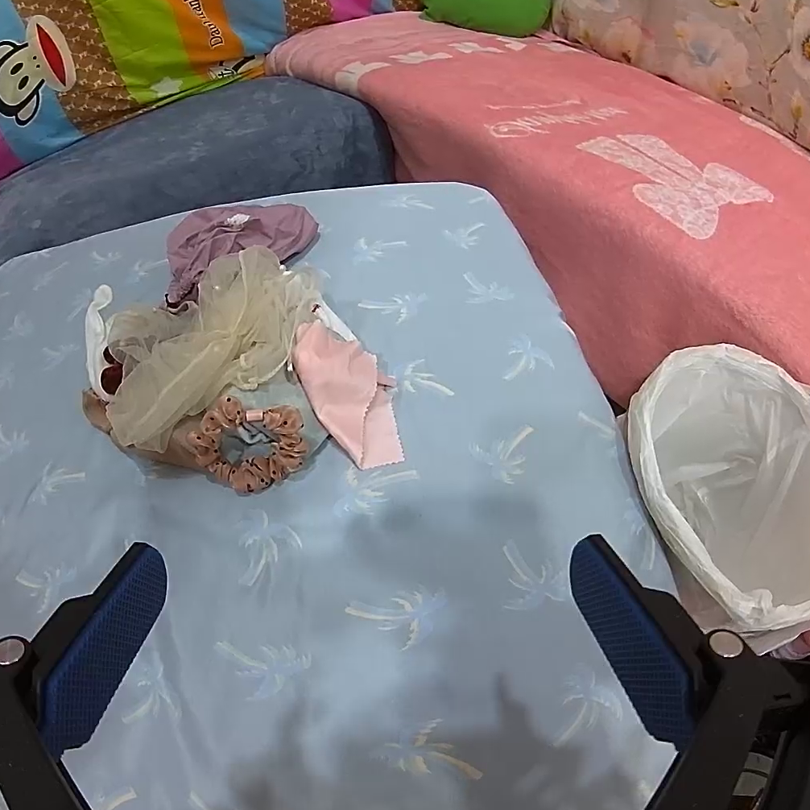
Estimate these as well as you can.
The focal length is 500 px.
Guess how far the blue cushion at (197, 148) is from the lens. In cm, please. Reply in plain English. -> Measured from the camera, the blue cushion at (197, 148) is 72.1 centimetres away.
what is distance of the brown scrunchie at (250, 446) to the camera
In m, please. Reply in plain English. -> From where the picture was taken, the brown scrunchie at (250, 446) is about 0.314 metres away.
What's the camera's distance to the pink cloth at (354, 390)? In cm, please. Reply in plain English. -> The pink cloth at (354, 390) lies at roughly 33.7 centimetres from the camera.
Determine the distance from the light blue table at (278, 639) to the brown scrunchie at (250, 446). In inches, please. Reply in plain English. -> A straight line from the light blue table at (278, 639) to the brown scrunchie at (250, 446) would be 4.9 inches long.
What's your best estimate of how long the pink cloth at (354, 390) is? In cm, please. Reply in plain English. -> Tip to tip, the pink cloth at (354, 390) measures about 11.2 centimetres.
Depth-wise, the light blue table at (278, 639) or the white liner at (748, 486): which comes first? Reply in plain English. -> The nearer to the camera, of the light blue table at (278, 639) and the white liner at (748, 486), is the light blue table.
